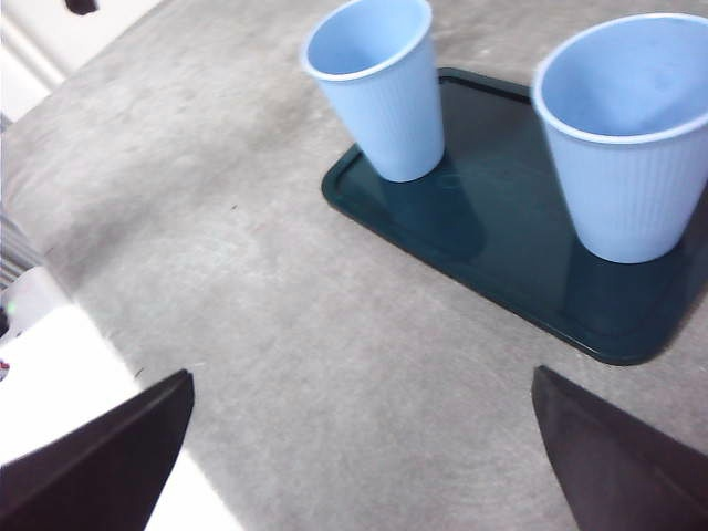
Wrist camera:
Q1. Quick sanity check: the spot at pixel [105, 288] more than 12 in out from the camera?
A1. yes

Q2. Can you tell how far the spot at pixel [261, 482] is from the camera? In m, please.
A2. 0.294 m

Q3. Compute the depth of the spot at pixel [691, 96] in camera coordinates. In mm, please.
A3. 242 mm

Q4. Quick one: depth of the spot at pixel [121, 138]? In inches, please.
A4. 23.1 in

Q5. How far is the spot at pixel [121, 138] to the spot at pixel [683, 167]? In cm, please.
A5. 57.0 cm

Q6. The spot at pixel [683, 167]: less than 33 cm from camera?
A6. yes

